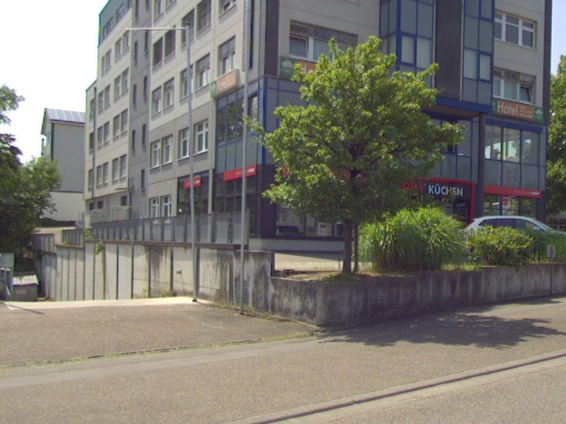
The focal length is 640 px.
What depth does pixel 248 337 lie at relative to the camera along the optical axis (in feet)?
35.2

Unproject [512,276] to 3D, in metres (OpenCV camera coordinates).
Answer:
(5.72, 1.55, 15.54)

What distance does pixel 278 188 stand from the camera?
41.5 ft

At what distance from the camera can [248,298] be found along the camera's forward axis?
14622 millimetres

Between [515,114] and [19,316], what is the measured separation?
96.0 ft

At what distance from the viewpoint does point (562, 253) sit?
18078 mm

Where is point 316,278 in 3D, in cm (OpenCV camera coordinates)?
(66, 125, 1232)

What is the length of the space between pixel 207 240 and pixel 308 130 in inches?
216

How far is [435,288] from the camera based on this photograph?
44.3 ft

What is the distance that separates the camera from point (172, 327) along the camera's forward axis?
11693 mm

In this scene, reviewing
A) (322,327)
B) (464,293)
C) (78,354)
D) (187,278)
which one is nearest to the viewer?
(78,354)

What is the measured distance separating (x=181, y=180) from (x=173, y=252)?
18.1 metres

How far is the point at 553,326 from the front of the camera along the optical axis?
34.5 feet

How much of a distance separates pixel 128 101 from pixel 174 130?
11801 millimetres

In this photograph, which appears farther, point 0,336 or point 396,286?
point 396,286

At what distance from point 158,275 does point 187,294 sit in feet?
9.70

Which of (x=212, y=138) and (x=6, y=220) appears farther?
(x=6, y=220)

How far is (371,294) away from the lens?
40.2 ft

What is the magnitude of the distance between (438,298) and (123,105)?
134 ft

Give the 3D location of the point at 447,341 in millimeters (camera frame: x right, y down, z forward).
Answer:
(2476, 1876, 9438)

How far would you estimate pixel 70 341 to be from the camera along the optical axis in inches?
395

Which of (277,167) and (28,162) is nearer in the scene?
(277,167)

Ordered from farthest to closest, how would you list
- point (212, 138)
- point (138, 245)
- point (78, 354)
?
point (212, 138)
point (138, 245)
point (78, 354)
